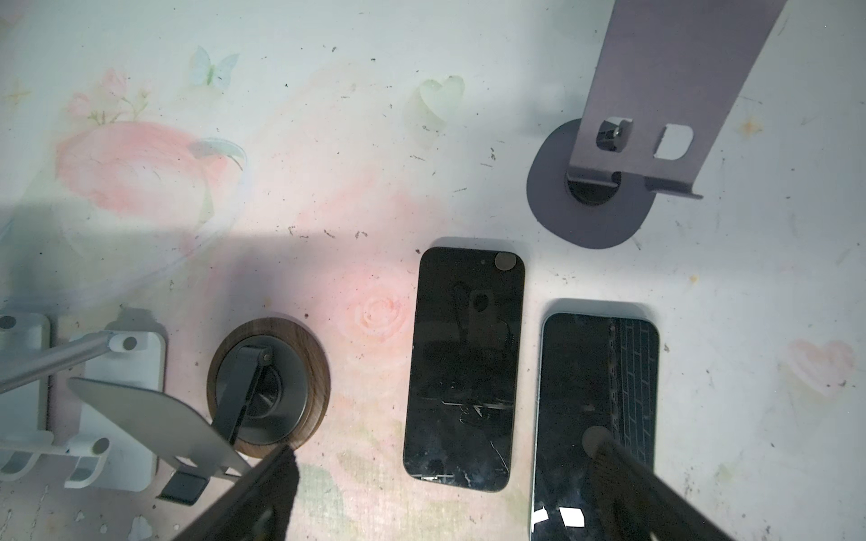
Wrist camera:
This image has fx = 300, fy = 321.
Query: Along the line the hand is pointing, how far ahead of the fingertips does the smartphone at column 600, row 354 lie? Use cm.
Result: About 9.6 centimeters, forward only.
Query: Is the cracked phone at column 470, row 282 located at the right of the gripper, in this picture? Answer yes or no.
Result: Yes.
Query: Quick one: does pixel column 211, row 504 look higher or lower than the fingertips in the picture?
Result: In the picture, pixel column 211, row 504 appears lower than the fingertips.
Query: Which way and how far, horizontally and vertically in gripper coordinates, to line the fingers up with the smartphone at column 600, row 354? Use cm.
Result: Move the gripper 10.5 centimeters right and 4.0 centimeters down.
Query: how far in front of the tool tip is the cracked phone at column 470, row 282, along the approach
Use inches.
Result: 4.9 inches along the approach axis.
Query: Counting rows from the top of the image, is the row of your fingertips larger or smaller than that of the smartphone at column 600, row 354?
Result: The row number is larger for the fingertips.
